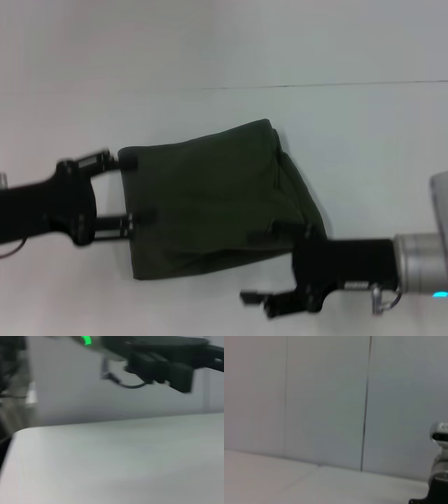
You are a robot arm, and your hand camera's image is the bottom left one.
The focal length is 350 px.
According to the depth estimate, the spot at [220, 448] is 618 mm from the camera.
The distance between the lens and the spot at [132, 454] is 612 mm.
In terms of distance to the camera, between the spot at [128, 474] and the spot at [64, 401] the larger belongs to the spot at [64, 401].
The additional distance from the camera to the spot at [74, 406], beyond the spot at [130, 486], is 313 mm.
